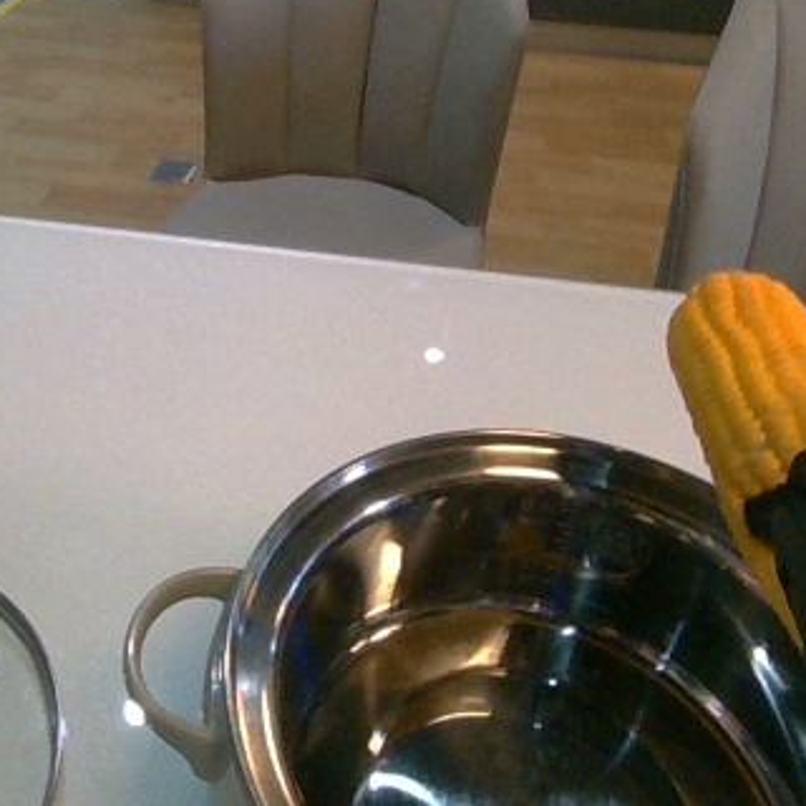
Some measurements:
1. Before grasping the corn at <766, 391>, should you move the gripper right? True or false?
true
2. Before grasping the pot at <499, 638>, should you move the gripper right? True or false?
true
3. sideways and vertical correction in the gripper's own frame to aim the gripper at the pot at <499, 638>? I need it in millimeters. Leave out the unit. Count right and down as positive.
92, 287
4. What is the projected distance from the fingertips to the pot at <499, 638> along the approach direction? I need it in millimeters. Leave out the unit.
215
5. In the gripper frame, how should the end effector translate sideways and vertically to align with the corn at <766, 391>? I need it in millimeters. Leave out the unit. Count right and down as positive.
136, 108
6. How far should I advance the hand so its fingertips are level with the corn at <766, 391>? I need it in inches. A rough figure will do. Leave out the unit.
6
